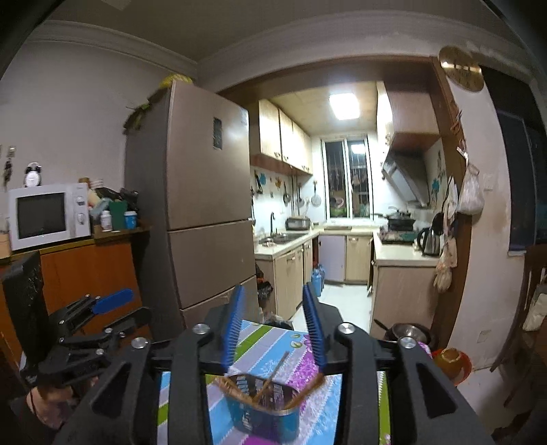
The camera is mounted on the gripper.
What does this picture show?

A robot gripper's dark fingers reach into view in front of a home kitchen with a tall grey fridge, white counters, cabinets and a microwave off to the left.

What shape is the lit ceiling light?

Roughly rectangular

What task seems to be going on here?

The gripper seems to be held out over a blue bin-like container, but the exact task isn't clear.

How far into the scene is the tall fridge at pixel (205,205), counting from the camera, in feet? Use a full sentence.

The distance from the camera to the tall fridge at pixel (205,205) is 3.0 feet.

